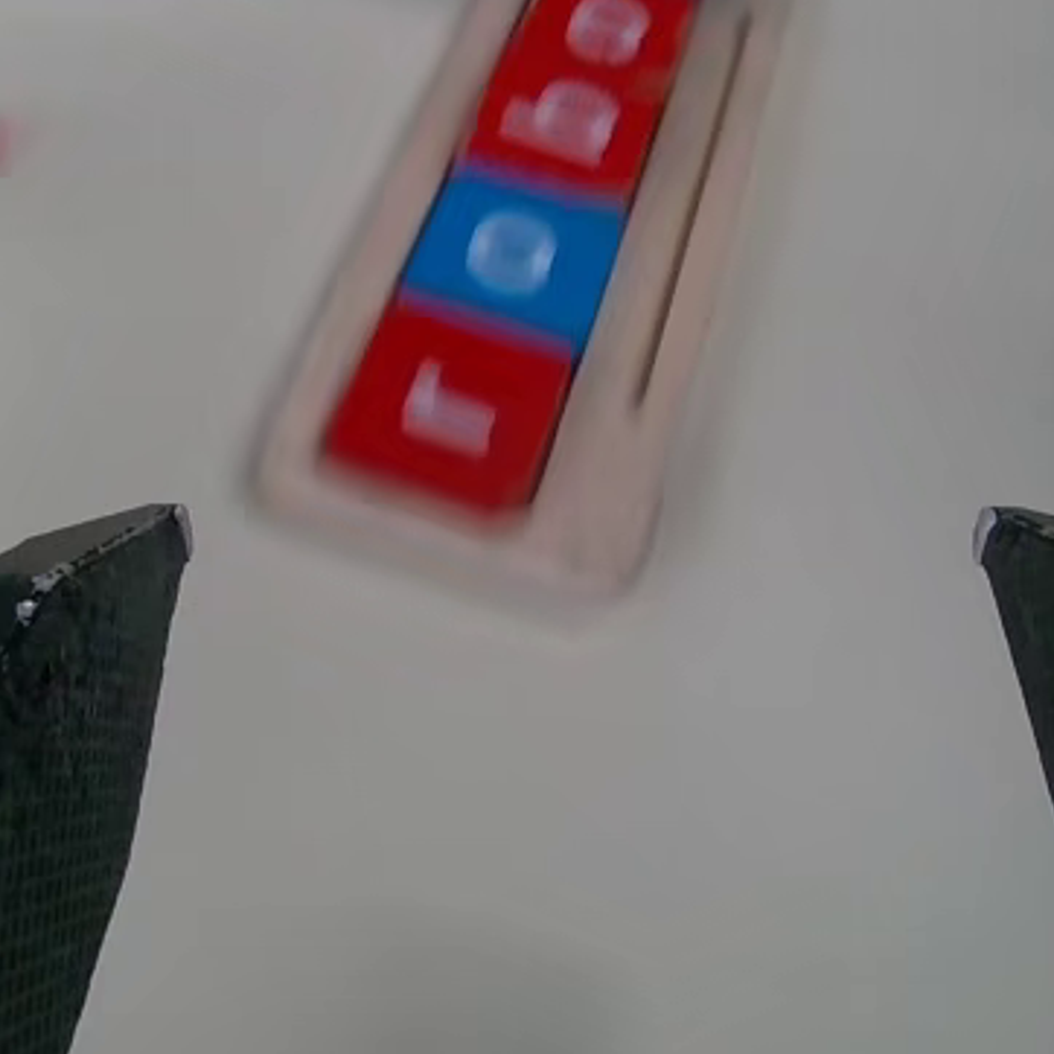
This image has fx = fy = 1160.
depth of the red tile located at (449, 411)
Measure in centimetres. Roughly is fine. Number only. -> 17
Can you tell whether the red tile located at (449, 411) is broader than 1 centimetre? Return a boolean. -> true
